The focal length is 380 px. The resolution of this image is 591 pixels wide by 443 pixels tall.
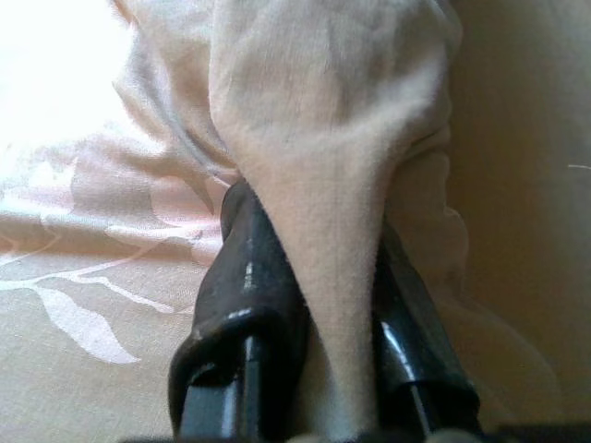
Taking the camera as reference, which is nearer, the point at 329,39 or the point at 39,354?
the point at 329,39

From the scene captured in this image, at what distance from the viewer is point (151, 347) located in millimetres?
94

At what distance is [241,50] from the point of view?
7.0cm

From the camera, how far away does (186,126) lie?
0.322 feet

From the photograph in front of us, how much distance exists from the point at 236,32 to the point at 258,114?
0.020m

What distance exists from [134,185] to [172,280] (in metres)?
0.028

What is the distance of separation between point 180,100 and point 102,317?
0.201ft

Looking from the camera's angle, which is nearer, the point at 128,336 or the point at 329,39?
the point at 329,39

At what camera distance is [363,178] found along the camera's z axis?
59 millimetres

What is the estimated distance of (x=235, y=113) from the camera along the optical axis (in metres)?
0.067

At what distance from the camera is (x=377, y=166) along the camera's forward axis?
60 millimetres

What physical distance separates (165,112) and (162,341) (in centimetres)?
6.0

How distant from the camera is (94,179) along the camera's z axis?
0.103 m

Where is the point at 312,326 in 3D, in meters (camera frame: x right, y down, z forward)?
(0.002, 0.017, 0.057)

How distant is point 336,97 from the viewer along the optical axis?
6.4 cm

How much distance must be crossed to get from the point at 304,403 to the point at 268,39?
6.4cm

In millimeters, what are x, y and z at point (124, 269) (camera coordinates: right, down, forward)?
(-48, 14, 102)

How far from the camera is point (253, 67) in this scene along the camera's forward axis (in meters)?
0.068

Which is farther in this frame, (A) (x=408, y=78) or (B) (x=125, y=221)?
(B) (x=125, y=221)

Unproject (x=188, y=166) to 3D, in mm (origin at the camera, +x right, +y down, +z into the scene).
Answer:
(-29, -13, 100)
